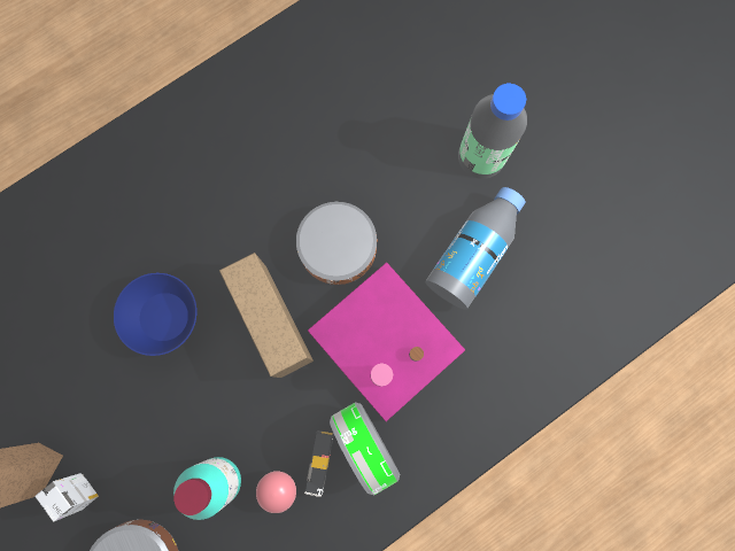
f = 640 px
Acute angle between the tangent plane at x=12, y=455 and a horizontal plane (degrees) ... 90
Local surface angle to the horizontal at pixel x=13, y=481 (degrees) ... 90
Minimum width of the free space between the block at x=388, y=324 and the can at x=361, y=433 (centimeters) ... 0.7
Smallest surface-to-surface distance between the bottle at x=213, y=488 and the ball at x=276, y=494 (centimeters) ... 2.0
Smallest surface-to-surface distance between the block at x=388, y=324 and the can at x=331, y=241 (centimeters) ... 0.9
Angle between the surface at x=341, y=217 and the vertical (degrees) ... 90
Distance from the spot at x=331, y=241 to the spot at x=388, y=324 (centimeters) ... 10.5
